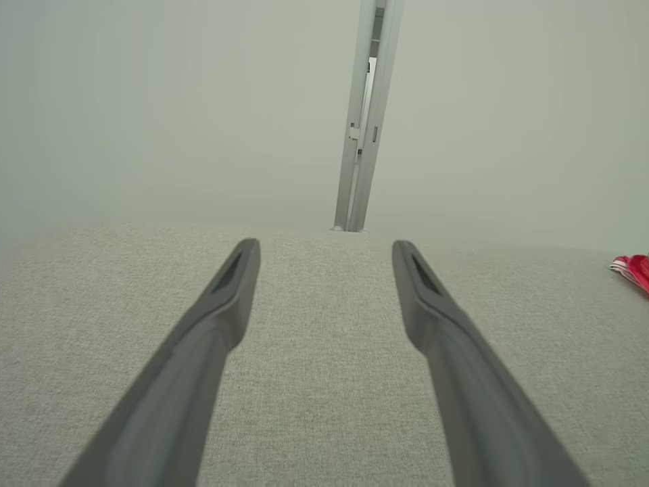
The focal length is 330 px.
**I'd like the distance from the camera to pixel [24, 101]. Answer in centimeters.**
66.8

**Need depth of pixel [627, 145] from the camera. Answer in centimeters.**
83.0

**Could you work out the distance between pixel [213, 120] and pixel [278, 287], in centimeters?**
53.0

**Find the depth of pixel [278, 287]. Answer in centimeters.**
36.2

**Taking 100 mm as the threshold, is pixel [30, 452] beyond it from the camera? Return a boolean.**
True

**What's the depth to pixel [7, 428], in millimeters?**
205

